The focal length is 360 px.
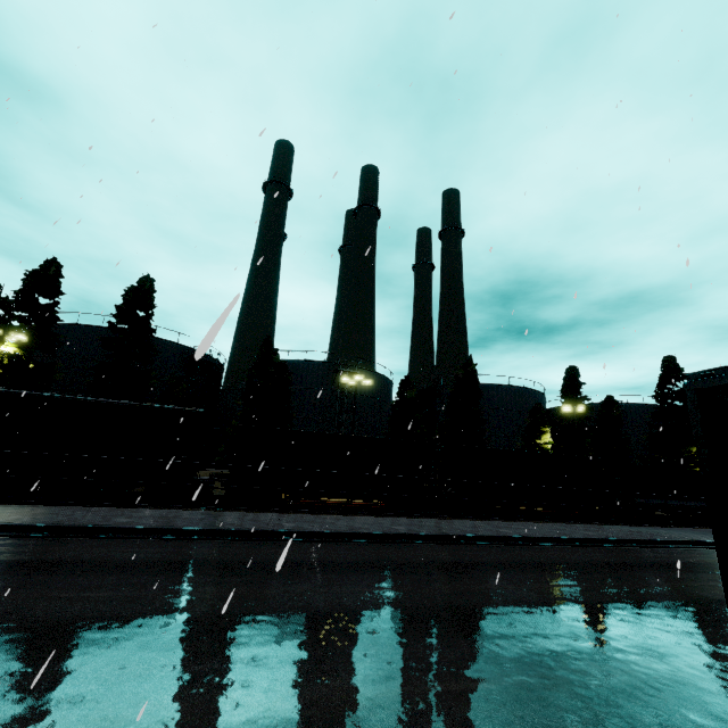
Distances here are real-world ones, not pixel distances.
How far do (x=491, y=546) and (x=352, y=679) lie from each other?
37.8ft

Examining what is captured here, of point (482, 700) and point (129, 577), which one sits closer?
point (482, 700)

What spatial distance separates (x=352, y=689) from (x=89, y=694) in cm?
279

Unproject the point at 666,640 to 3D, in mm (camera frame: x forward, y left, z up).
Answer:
(6195, -5140, -4714)

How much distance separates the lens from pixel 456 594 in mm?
7973

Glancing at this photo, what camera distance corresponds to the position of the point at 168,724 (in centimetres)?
346

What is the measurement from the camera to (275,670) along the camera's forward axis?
4.50m

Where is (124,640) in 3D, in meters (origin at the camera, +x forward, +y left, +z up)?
(4.98, 3.28, -3.79)

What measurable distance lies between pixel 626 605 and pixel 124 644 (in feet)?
31.4

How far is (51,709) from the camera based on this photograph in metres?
3.56

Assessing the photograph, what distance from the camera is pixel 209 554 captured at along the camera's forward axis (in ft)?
32.9

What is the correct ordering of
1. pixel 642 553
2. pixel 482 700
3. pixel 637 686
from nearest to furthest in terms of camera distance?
pixel 482 700
pixel 637 686
pixel 642 553

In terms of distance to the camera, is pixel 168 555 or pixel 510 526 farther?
pixel 510 526

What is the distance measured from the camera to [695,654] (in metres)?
5.74

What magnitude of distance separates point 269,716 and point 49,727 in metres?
1.96

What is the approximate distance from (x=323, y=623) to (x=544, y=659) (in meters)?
3.34

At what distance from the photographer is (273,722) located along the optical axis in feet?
11.7

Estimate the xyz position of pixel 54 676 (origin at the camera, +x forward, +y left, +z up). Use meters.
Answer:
(4.09, 3.48, -3.51)

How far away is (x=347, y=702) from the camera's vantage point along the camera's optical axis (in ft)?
13.0

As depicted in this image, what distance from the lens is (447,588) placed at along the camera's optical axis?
8344 mm

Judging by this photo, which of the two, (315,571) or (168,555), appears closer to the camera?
(315,571)

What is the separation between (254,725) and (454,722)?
6.62 ft

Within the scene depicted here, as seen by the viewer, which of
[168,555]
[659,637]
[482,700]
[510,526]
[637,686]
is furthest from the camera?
[510,526]
